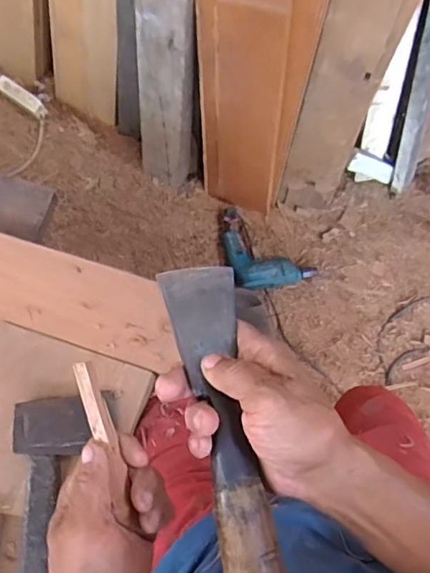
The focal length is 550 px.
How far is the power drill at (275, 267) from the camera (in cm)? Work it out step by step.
Endpoints: (223, 230), (312, 277)
True size ≈ 26.0 cm
Size in pixels = sqrt((312 - 223)^2 + (277 - 230)^2) = 101 px
Depth = focal length * true size / size in pixels = 550 * 26.0 / 101 = 141.6 cm
